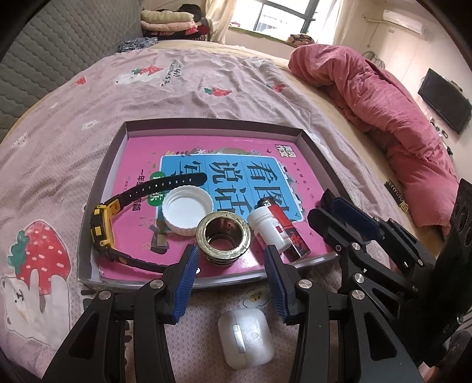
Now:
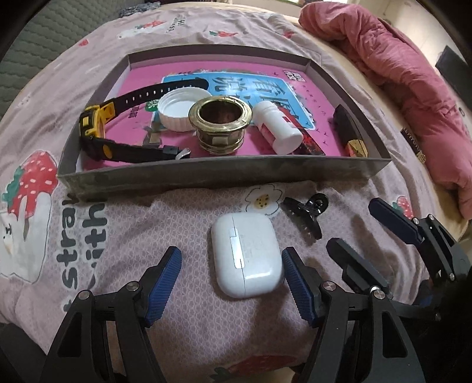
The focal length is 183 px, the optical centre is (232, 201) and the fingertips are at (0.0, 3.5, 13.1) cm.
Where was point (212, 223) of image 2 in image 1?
[217, 316]
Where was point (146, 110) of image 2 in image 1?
[149, 203]
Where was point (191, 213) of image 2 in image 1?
[200, 309]
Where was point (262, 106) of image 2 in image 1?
[258, 214]
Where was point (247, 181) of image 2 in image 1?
[244, 283]
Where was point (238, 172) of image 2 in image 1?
[237, 284]
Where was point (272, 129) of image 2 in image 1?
[266, 239]
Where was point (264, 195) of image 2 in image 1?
[257, 292]
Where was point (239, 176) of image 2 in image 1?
[238, 284]
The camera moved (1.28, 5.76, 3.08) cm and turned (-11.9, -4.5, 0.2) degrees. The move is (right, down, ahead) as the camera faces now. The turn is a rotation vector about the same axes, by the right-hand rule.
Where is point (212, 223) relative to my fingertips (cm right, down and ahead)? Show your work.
Same point in image 1: (217, 316)
Lens distortion: too large to triangulate
Depth by eye ≈ 12.7 cm
Right of the camera = (x - centre x) * depth / focal length = (212 - 232) * 12.7 / 183 = -1.4 cm
Down from the camera = (y - centre y) * depth / focal length = (223 - 201) * 12.7 / 183 = 1.5 cm
From the fingertips = (right, down, depth) - fingertips = (-1.4, 1.5, 12.7) - (0.0, 3.5, 13.1) = (-1.4, -2.0, -0.4) cm
Between the fingers? no
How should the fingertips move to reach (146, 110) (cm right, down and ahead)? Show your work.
Same point in image 1: (149, 203)
Lens distortion: too large to triangulate
Depth by eye ≈ 15.5 cm
Right of the camera ≈ -8.9 cm
Down from the camera ≈ -9.5 cm
From the fingertips = (right, down, depth) - fingertips = (-8.9, -9.5, 15.5) - (0.0, 3.5, 13.1) = (-8.9, -13.0, 2.4) cm
Between the fingers? no
